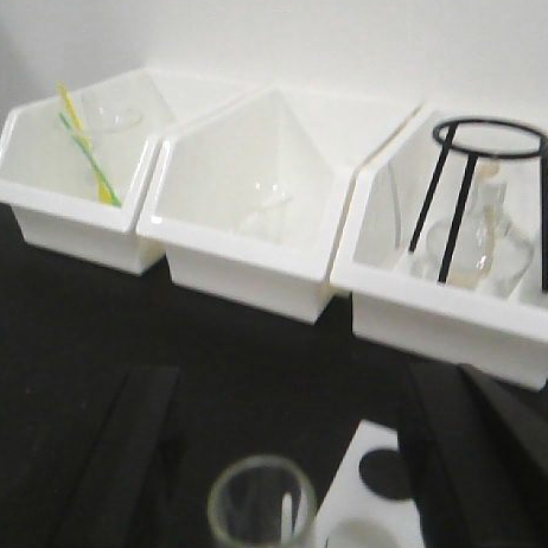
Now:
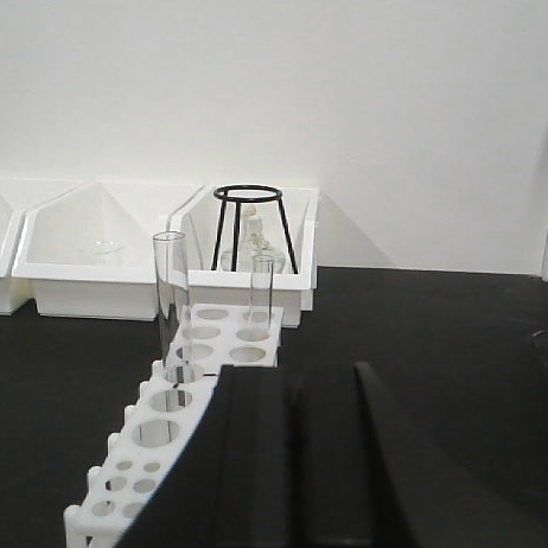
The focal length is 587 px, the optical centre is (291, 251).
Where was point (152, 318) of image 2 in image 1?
[313, 321]
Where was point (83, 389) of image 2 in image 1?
[186, 454]
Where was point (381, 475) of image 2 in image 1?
on the gripper
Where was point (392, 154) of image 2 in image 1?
out of view
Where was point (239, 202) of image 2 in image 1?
[473, 156]
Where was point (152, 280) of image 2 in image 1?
[316, 276]
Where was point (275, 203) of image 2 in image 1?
[536, 163]
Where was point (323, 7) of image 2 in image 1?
out of view
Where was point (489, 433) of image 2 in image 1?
out of view
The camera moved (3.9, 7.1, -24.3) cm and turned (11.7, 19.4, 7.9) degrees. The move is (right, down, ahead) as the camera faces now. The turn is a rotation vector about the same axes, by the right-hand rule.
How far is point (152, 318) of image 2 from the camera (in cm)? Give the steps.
Same point in image 1: (313, 321)
Lens distortion: small
With the camera's turn undone = (313, 321) rotated by (-11.7, -19.4, -7.9) degrees = (124, 465)
Parallax in y = 465 - 318 = 147 px
Pixels from centre = 465 - 251 = 214 px
Depth = (focal length * move down - pixels from centre * move ahead) / parallax = (587 * 7.1 - 214 * (-24.3)) / 147 = (4167.7 - (-5200.2)) / 147 = 9367.9 / 147 = 63.7 cm
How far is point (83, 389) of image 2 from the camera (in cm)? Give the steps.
Same point in image 1: (186, 454)
Lens distortion: small
With the camera's turn undone = (186, 454) rotated by (-11.7, -19.4, -7.9) degrees = (-20, 672)
Parallax in y = 672 - 389 = 283 px
Pixels from centre = 672 - 251 = 421 px
Depth = (focal length * move down - pixels from centre * move ahead) / parallax = (587 * 7.1 - 421 * (-24.3)) / 283 = (4167.7 - (-10230.3)) / 283 = 14398 / 283 = 50.9 cm
